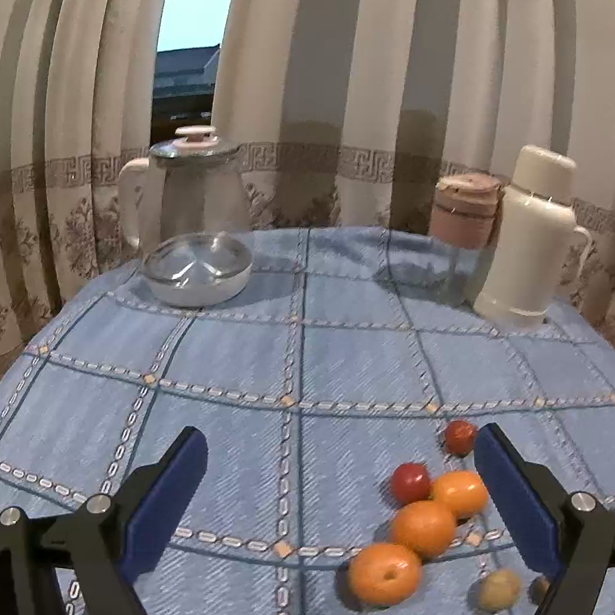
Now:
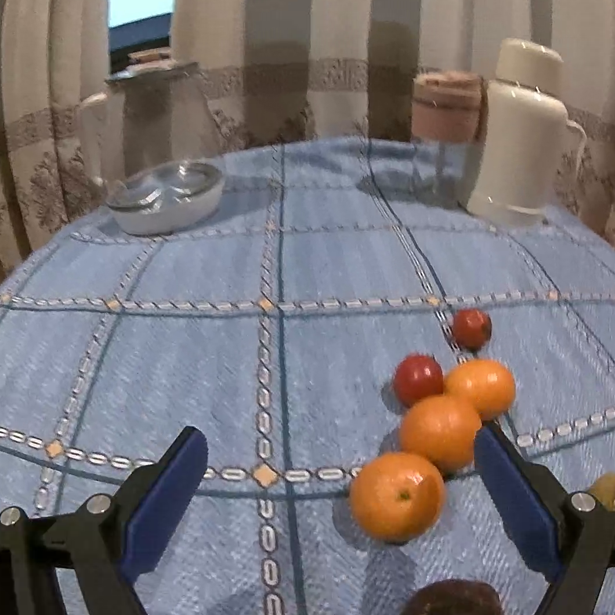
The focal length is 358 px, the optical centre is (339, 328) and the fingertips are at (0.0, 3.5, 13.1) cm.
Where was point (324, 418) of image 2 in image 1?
[332, 507]
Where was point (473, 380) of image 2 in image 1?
[454, 488]
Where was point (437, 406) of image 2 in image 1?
[422, 508]
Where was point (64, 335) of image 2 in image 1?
[102, 401]
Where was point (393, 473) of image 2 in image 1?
[383, 558]
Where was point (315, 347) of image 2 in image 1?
[328, 444]
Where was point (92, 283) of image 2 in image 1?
[128, 352]
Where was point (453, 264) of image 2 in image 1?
[454, 370]
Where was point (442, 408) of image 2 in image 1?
[426, 510]
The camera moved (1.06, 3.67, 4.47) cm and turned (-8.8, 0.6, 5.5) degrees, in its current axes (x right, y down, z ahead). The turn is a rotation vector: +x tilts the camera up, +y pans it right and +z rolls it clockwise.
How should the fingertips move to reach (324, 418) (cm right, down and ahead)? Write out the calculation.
In image 1: (332, 507)
Lens distortion: too large to triangulate
Estimated depth ≈ 18.8 cm
Right of the camera = (x - centre x) · depth / focal length = (324 - 339) · 18.8 / 358 = -0.8 cm
Down from the camera = (y - centre y) · depth / focal length = (418 - 328) · 18.8 / 358 = 4.7 cm
From the fingertips = (right, down, depth) - fingertips = (-0.8, 4.7, 18.8) - (0.0, 3.5, 13.1) = (-0.8, 1.2, 5.7) cm
Between the fingers? no
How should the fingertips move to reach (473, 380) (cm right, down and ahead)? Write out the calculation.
In image 1: (454, 488)
Lens distortion: too large to triangulate
Estimated depth ≈ 17.3 cm
Right of the camera ≈ 6.8 cm
Down from the camera ≈ 2.7 cm
From the fingertips = (right, down, depth) - fingertips = (6.8, 2.7, 17.3) - (0.0, 3.5, 13.1) = (6.8, -0.8, 4.2) cm
Between the fingers? no
